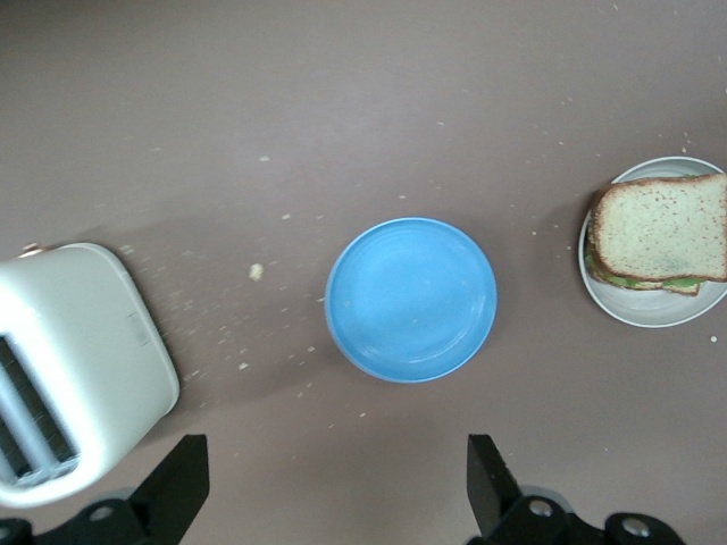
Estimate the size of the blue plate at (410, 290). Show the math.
Actual size ≈ 20.0 cm
Edges: (325, 300), (495, 300)
Size in the image = 495 − 325 = 170 px
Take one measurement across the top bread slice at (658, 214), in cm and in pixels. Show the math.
Actual size ≈ 10.8 cm
Edges: (658, 178), (658, 281)
Size in the image = 281 − 178 = 103 px
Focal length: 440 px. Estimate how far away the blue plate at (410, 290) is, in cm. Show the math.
Distance from the camera = focal length × actual size ÷ size in the image = 440 × 20.0 ÷ 170 = 51.8 cm
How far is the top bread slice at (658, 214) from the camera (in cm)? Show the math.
Distance from the camera = focal length × actual size ÷ size in the image = 440 × 10.8 ÷ 103 = 46.1 cm
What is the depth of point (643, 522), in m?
0.094
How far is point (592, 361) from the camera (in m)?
0.554
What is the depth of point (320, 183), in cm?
50.7
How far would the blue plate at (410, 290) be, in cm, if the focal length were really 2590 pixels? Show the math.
Distance from the camera = focal length × actual size ÷ size in the image = 2590 × 20.0 ÷ 170 = 304.7 cm
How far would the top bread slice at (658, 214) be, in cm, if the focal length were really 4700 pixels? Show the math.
Distance from the camera = focal length × actual size ÷ size in the image = 4700 × 10.8 ÷ 103 = 492.8 cm
